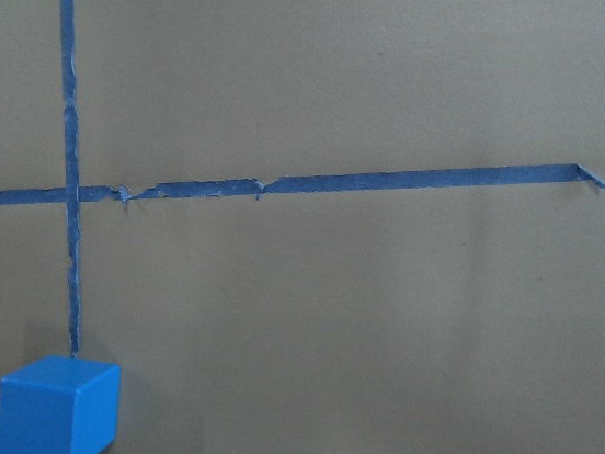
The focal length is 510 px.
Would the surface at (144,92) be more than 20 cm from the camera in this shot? yes
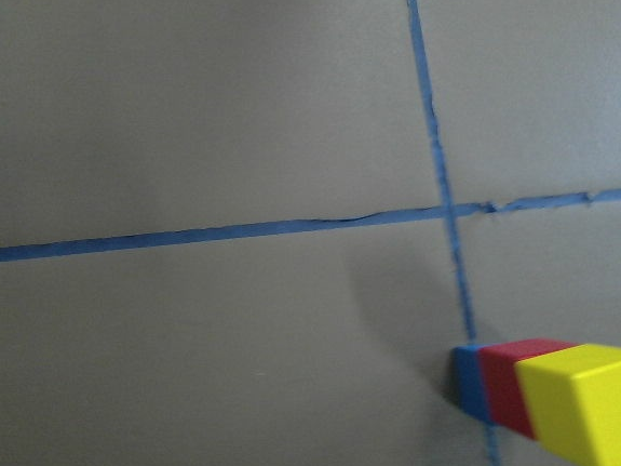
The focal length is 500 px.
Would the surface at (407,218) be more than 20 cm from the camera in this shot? yes
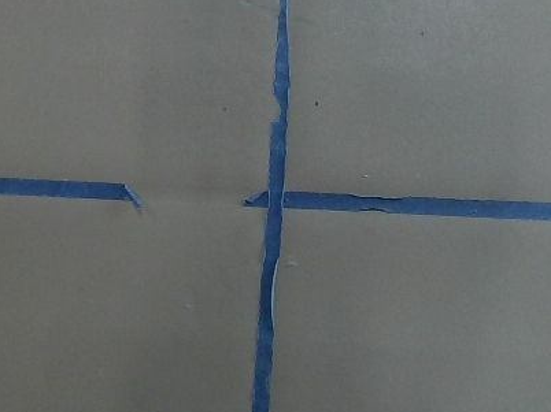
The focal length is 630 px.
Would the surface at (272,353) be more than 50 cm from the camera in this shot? no
